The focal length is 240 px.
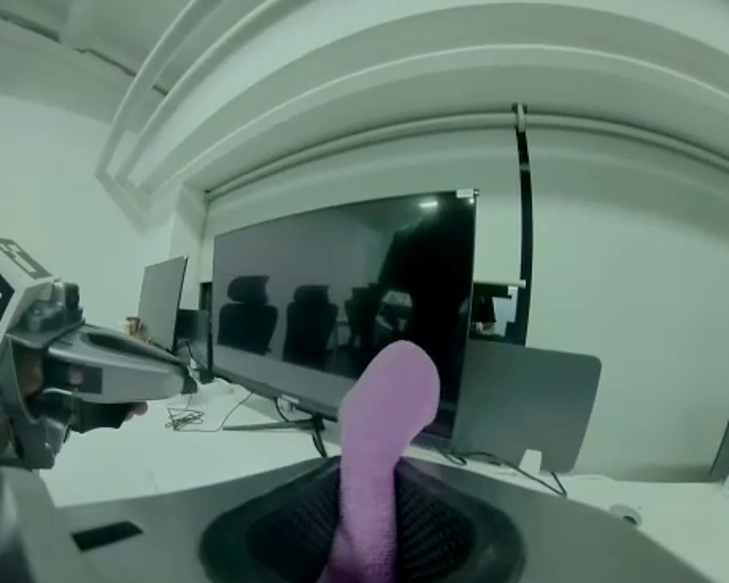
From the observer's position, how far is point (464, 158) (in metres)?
0.75

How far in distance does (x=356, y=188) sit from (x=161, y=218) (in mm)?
1409

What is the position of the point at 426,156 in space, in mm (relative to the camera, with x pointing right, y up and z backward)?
(212, 482, -805)

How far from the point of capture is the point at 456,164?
0.76 meters

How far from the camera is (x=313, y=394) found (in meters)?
0.40

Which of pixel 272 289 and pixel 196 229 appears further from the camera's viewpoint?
pixel 196 229

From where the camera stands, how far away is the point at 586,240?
0.55m

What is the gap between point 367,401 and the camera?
3.99 inches

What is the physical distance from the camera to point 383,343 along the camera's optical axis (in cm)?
34.4

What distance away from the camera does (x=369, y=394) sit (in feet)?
0.34

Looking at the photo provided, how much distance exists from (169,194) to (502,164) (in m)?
1.86

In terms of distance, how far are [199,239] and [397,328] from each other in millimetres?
1576

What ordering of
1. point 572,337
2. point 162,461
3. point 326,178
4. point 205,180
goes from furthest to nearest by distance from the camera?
point 205,180
point 326,178
point 572,337
point 162,461

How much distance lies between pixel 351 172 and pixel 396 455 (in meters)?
1.01

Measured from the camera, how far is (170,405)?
0.50 meters

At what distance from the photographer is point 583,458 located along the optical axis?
0.39 metres

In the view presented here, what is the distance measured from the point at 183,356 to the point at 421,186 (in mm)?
1164

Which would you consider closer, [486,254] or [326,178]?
[486,254]

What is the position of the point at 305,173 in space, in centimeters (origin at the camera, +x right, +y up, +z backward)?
(-25.9, 52.8, -103.8)

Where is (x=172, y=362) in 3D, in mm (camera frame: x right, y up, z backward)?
(-154, -51, -157)

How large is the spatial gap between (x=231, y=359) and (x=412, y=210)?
0.51m

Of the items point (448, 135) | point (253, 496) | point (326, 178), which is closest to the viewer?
point (253, 496)

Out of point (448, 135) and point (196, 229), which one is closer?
point (448, 135)
